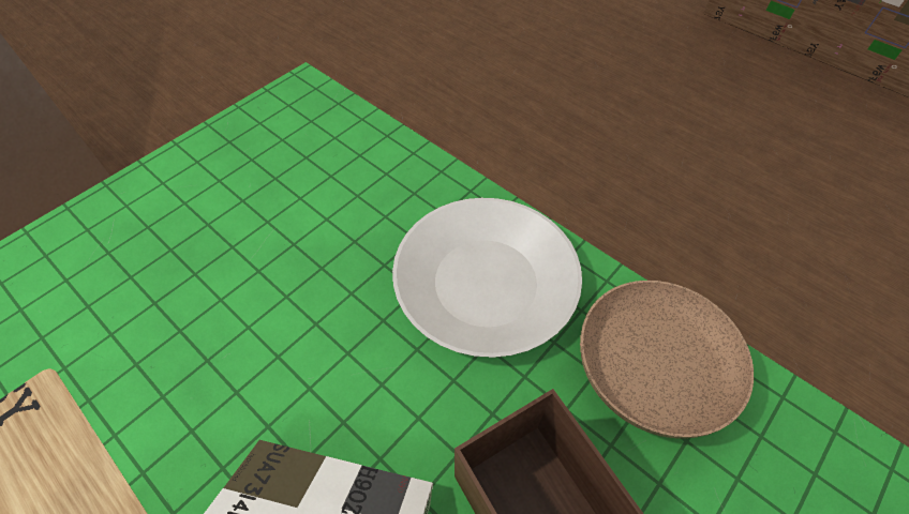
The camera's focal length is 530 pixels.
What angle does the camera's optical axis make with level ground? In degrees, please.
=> approximately 55 degrees
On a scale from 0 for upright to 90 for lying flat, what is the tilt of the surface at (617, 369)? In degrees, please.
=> approximately 90 degrees
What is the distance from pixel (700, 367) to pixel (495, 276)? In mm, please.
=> approximately 164 millimeters
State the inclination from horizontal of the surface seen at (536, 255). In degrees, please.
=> approximately 29 degrees
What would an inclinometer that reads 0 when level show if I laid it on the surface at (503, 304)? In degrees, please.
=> approximately 0 degrees
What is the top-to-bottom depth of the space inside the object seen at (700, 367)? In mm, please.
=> approximately 20 millimeters
